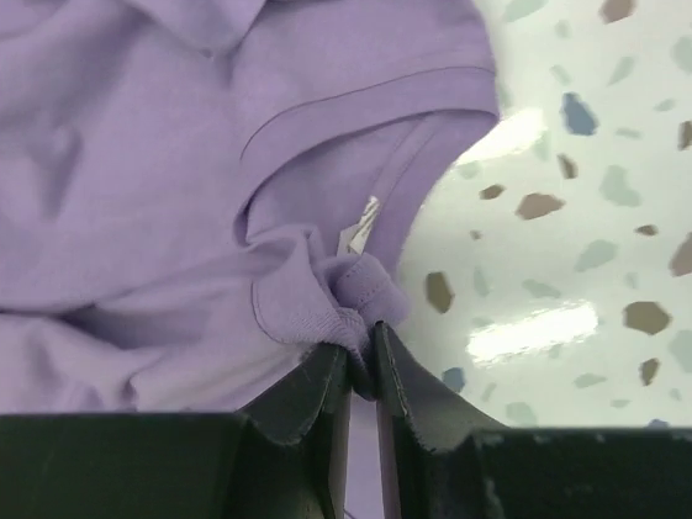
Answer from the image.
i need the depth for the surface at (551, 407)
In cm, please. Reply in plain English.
The surface at (551, 407) appears at a camera distance of 23 cm.
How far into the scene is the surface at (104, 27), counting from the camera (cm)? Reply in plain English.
Measured from the camera, the surface at (104, 27) is 23 cm away.
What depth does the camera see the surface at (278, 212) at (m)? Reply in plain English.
Measured from the camera, the surface at (278, 212) is 0.22 m away.
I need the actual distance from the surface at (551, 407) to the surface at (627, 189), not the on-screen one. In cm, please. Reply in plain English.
The actual distance between the surface at (551, 407) and the surface at (627, 189) is close to 11 cm.
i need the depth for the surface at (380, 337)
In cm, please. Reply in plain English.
The z-distance from the camera to the surface at (380, 337) is 13 cm.
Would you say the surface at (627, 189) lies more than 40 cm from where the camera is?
No
